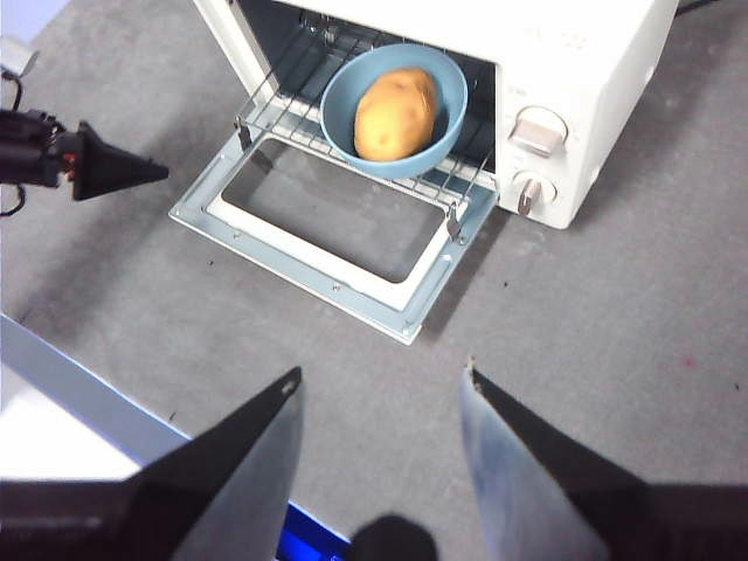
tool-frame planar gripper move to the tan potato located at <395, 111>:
10 mm right, 45 mm up.
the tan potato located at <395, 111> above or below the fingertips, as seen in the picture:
Above.
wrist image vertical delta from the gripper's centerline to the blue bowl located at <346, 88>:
61 mm up.
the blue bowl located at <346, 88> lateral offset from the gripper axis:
31 mm left.
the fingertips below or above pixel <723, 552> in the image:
Above.
